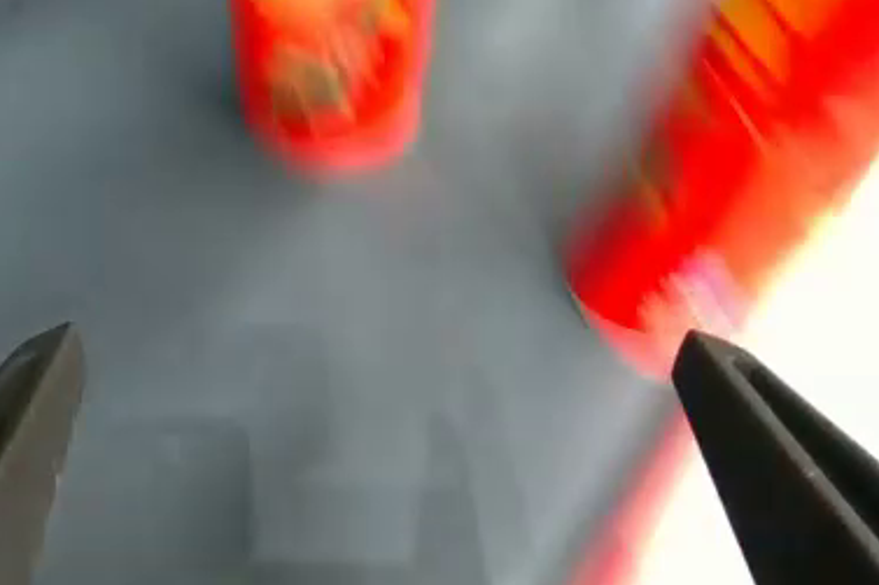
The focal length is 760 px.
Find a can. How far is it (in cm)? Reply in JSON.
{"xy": [845, 33], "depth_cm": 14.9}
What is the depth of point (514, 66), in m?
0.296
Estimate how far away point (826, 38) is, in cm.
15.2
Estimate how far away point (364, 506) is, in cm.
22.3
